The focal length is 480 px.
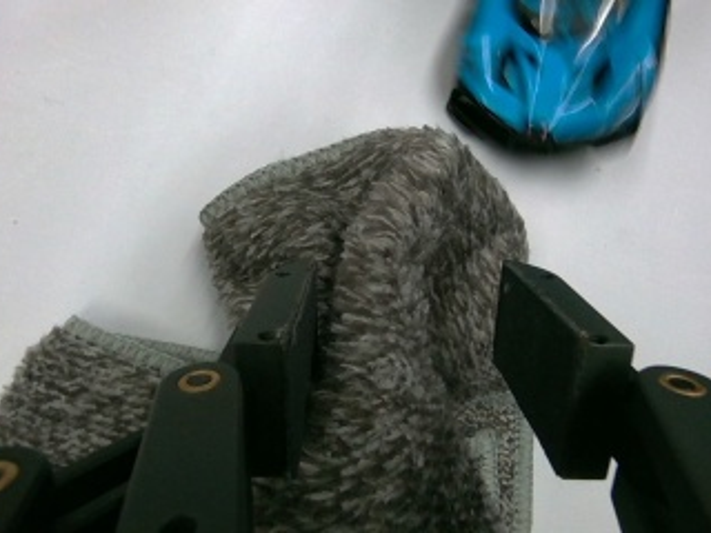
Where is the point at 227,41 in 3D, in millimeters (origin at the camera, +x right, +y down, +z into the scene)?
(-49, -87, 187)

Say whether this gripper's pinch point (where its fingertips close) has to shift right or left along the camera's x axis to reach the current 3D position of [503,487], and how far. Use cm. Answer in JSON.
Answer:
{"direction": "right", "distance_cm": 3.1}

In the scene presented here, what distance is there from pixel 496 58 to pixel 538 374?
0.418 feet

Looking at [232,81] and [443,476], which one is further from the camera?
[232,81]

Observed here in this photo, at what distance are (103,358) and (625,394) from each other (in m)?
0.13

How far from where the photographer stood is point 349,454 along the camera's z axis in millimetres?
77

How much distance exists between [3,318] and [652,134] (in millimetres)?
241

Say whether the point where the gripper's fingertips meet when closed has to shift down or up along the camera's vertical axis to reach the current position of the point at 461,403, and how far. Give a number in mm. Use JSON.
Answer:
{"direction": "down", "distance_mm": 28}

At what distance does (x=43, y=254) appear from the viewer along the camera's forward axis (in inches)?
6.21

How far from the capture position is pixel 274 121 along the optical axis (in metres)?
0.18

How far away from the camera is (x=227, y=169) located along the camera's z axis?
6.73 inches

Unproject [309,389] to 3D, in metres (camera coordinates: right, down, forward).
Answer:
(-0.007, 0.019, 0.075)

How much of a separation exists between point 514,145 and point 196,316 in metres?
0.12

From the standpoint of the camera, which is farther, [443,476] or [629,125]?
[629,125]

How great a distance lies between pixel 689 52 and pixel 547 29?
0.08m

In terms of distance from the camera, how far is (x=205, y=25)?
7.40 inches

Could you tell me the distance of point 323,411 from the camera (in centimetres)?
7.2

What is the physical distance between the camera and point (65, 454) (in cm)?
12.5

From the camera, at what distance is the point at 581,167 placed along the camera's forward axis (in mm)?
182

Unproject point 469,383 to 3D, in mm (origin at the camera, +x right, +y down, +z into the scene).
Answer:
(28, 29, 117)

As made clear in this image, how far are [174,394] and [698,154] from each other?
0.21 m

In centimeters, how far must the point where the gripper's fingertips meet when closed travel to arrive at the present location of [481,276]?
1.9

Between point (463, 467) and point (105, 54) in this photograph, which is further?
point (105, 54)

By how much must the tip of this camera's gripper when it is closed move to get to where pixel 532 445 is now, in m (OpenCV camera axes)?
(0.042, 0.048, 0.034)

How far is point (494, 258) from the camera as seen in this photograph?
0.12 meters
